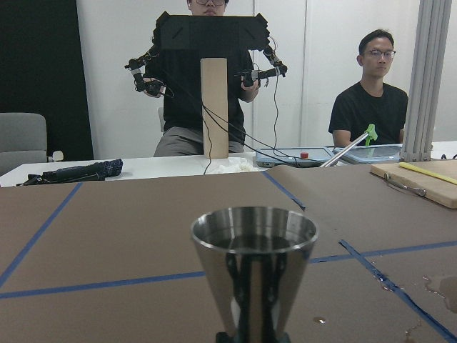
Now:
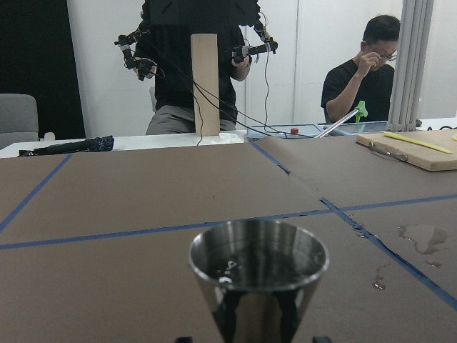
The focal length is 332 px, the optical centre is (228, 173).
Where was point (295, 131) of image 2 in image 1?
[305, 155]
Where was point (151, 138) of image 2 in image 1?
[159, 160]
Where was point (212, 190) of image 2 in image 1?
hidden
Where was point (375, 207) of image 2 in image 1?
[397, 252]
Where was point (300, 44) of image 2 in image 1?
[307, 65]
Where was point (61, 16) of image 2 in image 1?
[72, 37]
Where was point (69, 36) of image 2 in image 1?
[80, 56]
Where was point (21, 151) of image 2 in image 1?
[30, 176]
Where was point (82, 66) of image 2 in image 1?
[92, 85]
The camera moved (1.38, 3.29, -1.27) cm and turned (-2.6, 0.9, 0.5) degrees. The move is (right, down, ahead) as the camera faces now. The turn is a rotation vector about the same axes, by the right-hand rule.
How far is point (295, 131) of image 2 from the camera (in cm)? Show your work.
Match in image 1: (305, 155)
Lens distortion: small
Without the rotation = (305, 155) rotated by (2.6, -0.9, -0.5) degrees = (300, 139)
Parallax in y = 139 - 131 = 8 px, too small to triangulate
Depth ≈ 120.6 cm
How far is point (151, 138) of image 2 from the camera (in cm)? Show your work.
Match in image 1: (159, 160)
Lens distortion: small
Without the rotation = (159, 160) rotated by (2.6, -0.9, -0.5) degrees = (153, 145)
Parallax in y = 145 - 138 = 7 px, too small to triangulate
Depth ≈ 134.6 cm
